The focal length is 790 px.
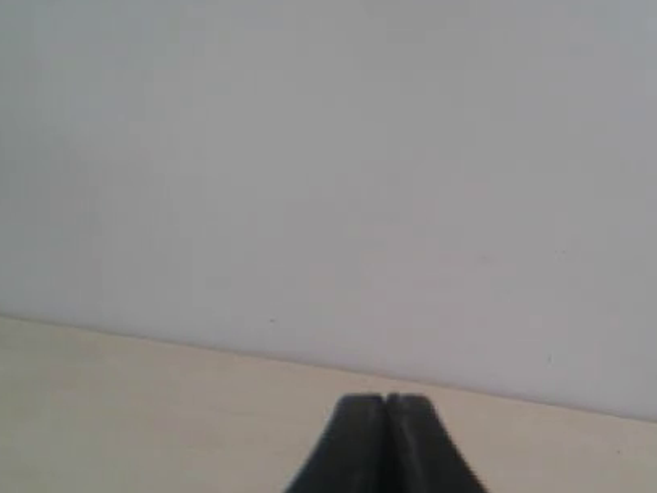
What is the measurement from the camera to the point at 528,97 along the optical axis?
0.626 m

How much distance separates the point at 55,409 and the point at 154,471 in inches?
4.00

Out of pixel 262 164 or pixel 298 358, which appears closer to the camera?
pixel 262 164

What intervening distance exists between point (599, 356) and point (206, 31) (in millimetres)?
438

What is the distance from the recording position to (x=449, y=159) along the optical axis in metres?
0.649

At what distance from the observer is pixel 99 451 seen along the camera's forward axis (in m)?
0.550

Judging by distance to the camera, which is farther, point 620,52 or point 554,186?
point 554,186

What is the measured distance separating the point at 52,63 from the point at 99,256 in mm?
163

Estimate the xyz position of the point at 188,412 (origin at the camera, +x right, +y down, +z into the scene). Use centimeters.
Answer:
(-10.5, 12.6, 61.4)

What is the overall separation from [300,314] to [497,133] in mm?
234

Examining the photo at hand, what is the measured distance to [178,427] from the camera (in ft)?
1.943

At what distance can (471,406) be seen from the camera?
695 mm

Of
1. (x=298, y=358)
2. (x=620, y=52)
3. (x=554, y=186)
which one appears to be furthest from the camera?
(x=298, y=358)

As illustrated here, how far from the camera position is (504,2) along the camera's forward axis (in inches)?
23.64

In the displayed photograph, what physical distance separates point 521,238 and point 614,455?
7.68 inches

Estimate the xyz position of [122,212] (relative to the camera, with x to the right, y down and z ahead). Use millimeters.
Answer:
(-173, -29, 686)

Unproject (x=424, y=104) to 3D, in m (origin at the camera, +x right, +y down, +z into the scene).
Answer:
(0.077, -0.114, 0.633)

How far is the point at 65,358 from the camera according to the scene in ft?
2.193

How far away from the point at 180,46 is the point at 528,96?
0.276 metres

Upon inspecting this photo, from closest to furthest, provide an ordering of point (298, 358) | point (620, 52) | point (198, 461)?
1. point (198, 461)
2. point (620, 52)
3. point (298, 358)

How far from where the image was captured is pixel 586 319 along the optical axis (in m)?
0.693

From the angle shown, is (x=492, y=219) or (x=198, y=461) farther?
(x=492, y=219)

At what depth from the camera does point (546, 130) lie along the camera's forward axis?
634 millimetres
